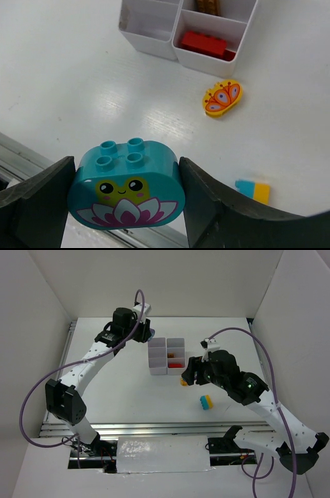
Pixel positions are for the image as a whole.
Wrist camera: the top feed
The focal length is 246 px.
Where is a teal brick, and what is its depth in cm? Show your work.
Position in the image: (125, 190)
Edges: (71, 187), (179, 180)
Apparent size = √((179 - 71)² + (187 - 180)²) = 108 px
True size ≈ 5.5 cm
Depth = focal length · true size / apparent size = 246 · 5.5 / 108 = 12.5 cm
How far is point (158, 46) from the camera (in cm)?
38.9
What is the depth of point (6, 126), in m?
0.53
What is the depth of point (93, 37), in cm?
48.5
